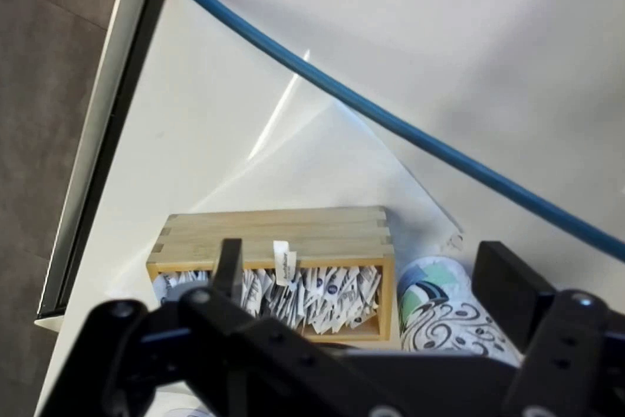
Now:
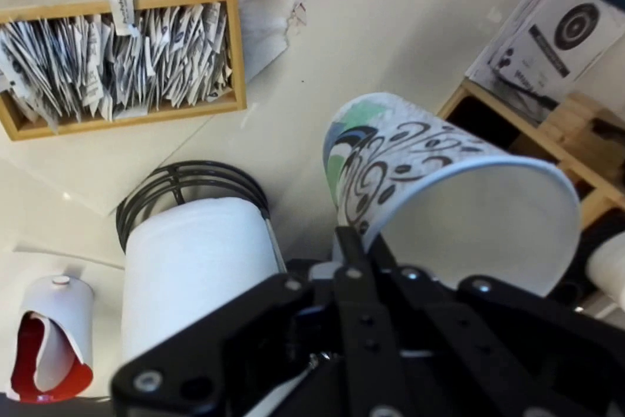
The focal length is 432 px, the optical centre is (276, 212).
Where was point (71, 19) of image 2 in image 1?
[241, 270]
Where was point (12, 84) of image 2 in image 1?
hidden
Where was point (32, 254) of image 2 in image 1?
[173, 391]
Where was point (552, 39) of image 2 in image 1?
out of view
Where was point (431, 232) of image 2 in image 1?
out of view
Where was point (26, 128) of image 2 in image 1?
hidden
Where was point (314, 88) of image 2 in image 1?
hidden
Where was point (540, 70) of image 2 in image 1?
out of view
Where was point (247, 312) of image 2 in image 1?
on the gripper
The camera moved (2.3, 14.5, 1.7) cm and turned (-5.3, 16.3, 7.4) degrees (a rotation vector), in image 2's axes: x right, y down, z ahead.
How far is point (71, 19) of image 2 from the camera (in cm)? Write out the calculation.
Match in image 1: (241, 270)
Lens distortion: small
With the camera's turn undone = (241, 270) rotated by (5.3, -16.3, -7.4) degrees = (118, 244)
Shift in y = 244 - 19 = 225 px
Pixels from centre = 244 - 212 = 32 px
Depth = (focal length * move down - pixels from centre * move ahead) / shift = (432 * 14.5 - 32 * 1.7) / 225 = (6264 - 54.4) / 225 = 6209.6 / 225 = 27.6 cm
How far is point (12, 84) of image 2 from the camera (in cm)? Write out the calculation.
Match in image 1: hidden, so can't triangulate
Depth by eye: about 28.1 cm
